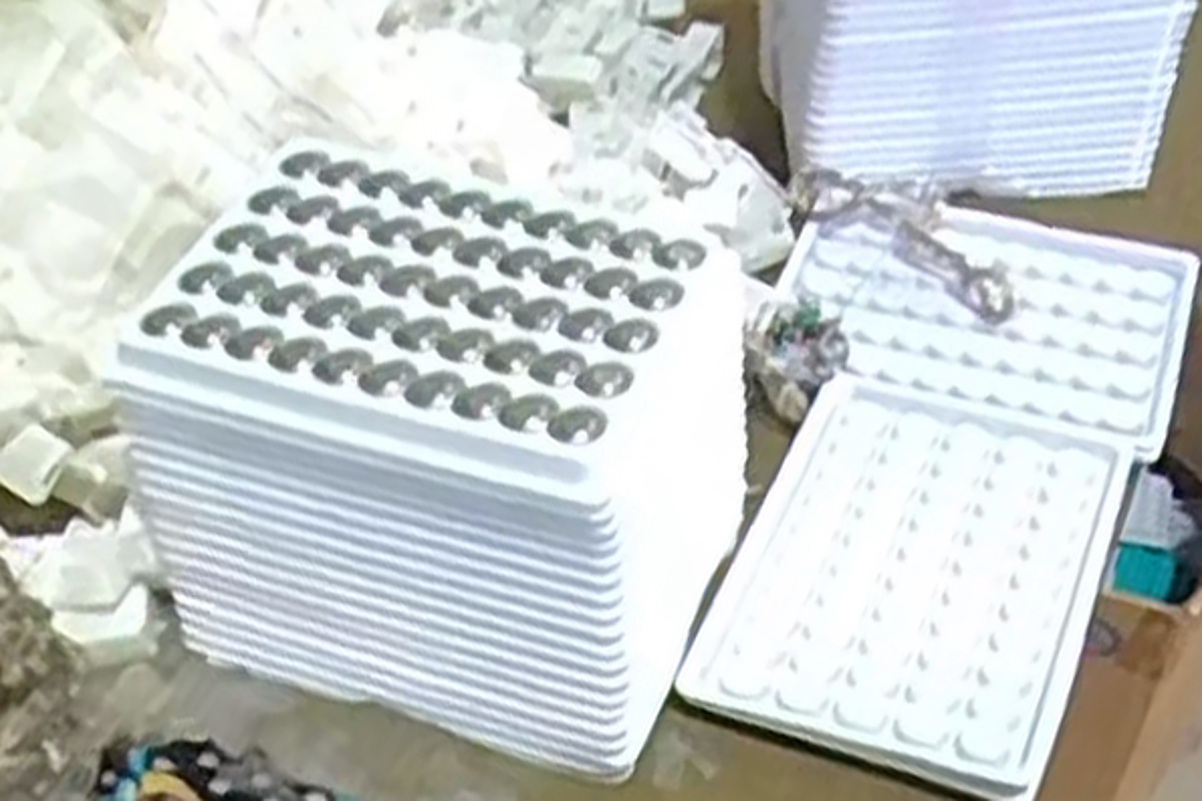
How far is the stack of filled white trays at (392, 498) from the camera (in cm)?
41.1
